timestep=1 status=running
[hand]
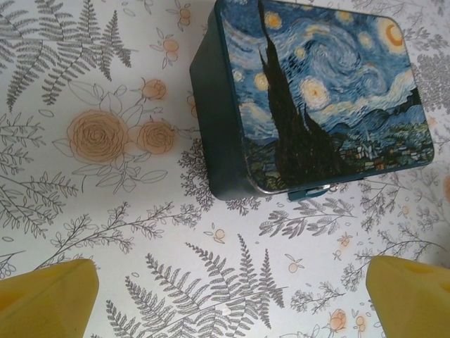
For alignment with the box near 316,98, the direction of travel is right.
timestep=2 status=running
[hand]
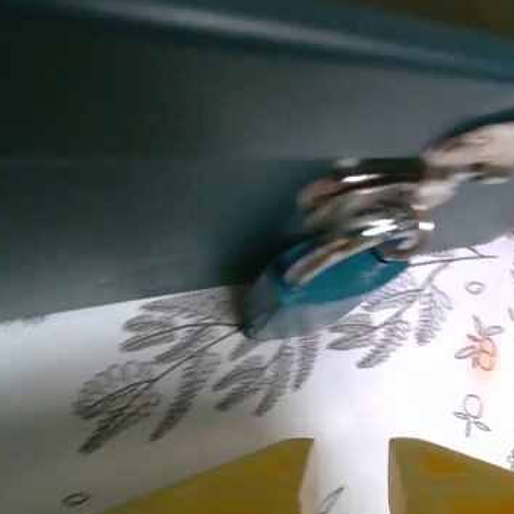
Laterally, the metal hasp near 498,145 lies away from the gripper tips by 1.7 centimeters right.
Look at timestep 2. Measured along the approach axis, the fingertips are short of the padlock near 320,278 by 0.8 centimeters.
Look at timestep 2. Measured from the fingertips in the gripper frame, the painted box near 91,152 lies 2.2 centimeters left, 5.9 centimeters up and 2.4 centimeters back.
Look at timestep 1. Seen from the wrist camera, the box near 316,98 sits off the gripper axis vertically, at 3.5 centimeters up.
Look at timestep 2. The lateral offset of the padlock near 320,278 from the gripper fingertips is 0.5 centimeters left.
